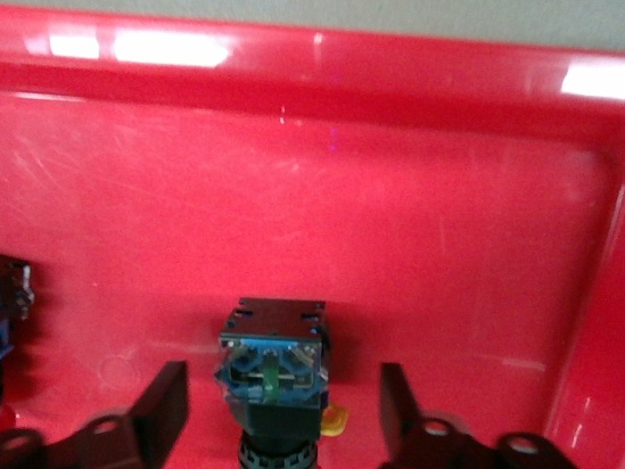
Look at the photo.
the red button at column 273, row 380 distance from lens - 14.1 cm.
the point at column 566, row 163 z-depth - 14.1 cm.
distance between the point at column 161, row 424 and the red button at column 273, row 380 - 3.6 cm.
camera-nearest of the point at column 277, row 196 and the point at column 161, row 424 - The point at column 161, row 424.
